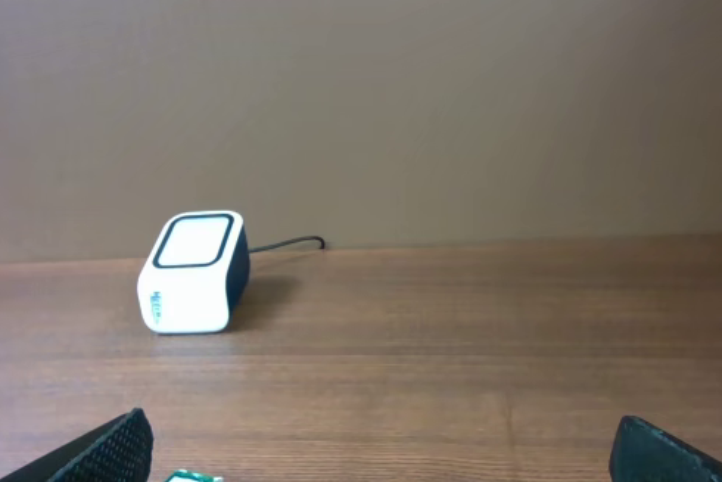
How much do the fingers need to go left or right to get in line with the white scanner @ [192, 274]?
18.4 centimetres left
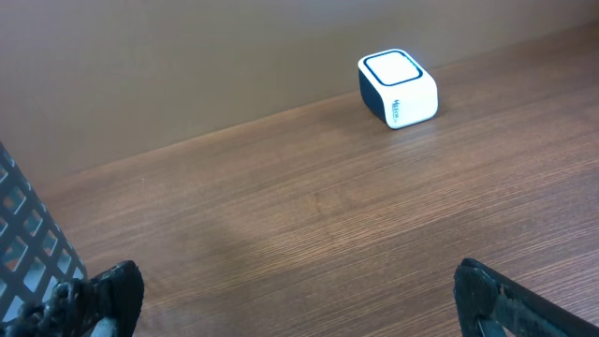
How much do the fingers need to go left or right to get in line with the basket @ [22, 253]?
20.0 centimetres left
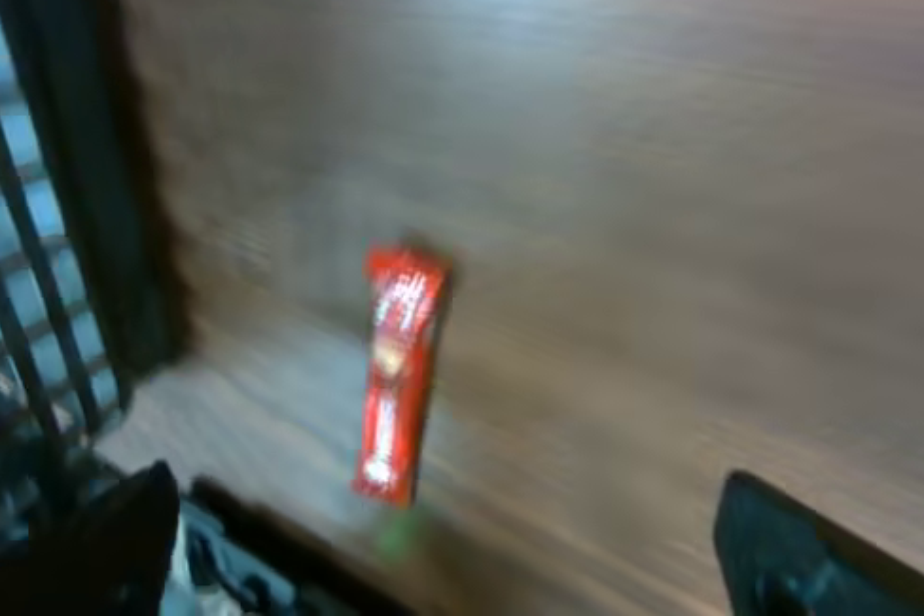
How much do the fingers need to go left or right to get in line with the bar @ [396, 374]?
2.3 centimetres left
